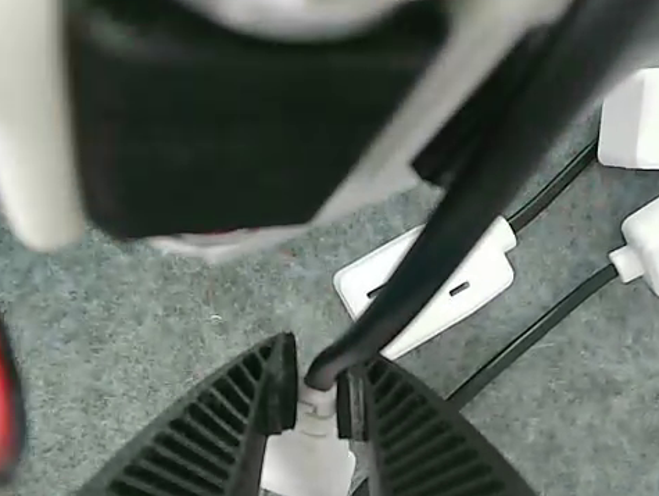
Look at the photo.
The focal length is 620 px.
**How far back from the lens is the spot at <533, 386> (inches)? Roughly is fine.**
8 in

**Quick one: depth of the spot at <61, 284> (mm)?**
199 mm

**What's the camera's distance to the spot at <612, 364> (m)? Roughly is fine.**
0.21 m

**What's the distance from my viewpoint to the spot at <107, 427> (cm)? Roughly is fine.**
20 cm

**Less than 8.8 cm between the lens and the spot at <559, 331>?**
nope

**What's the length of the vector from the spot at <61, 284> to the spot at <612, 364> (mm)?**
184 mm

